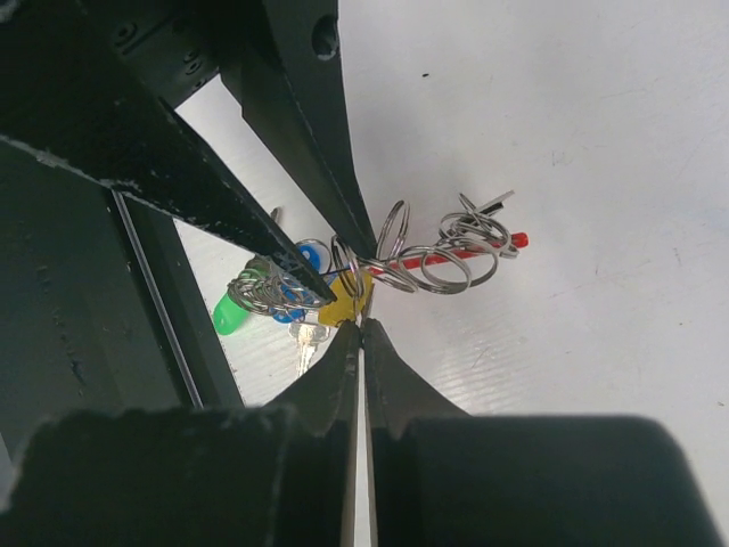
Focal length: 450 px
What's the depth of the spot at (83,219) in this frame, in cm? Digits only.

28.5

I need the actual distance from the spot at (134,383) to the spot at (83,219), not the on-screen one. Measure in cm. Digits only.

11.1

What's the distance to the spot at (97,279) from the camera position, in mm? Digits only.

284

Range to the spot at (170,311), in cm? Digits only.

28.3

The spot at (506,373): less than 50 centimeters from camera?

yes

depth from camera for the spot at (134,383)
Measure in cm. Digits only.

28.2

